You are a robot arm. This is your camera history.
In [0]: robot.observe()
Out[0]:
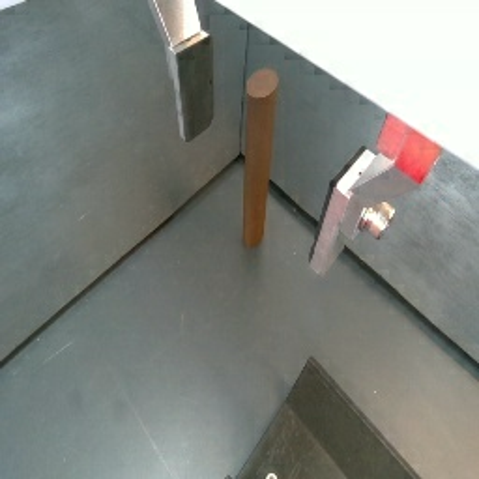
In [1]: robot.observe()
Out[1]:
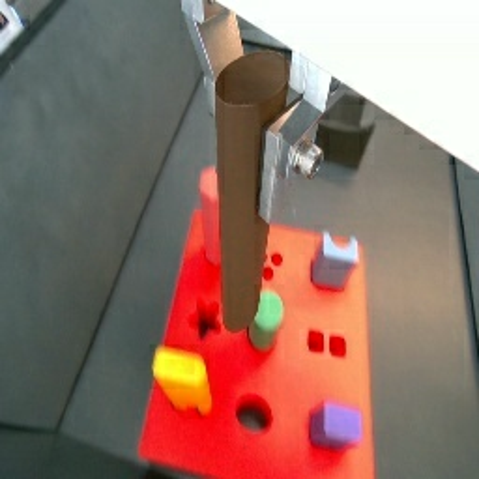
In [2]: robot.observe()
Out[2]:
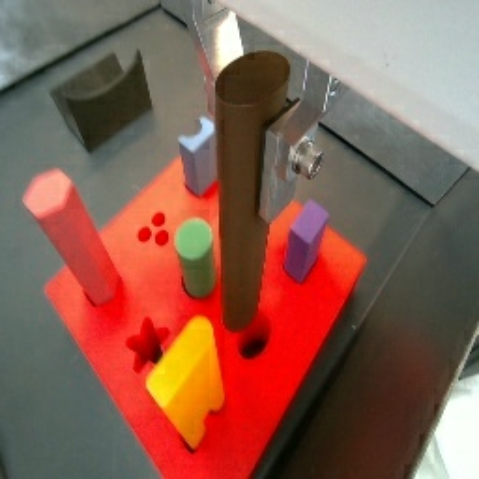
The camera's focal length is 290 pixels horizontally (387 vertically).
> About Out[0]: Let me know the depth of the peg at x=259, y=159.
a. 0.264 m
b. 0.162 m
a.
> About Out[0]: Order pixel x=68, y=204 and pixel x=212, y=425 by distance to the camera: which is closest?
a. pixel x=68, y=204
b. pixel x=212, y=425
b.
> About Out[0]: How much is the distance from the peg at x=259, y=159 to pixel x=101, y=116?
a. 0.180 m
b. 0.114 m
a.
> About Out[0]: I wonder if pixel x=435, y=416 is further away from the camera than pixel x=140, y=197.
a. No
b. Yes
a.
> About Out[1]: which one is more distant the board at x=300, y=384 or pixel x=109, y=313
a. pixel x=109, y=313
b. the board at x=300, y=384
a.
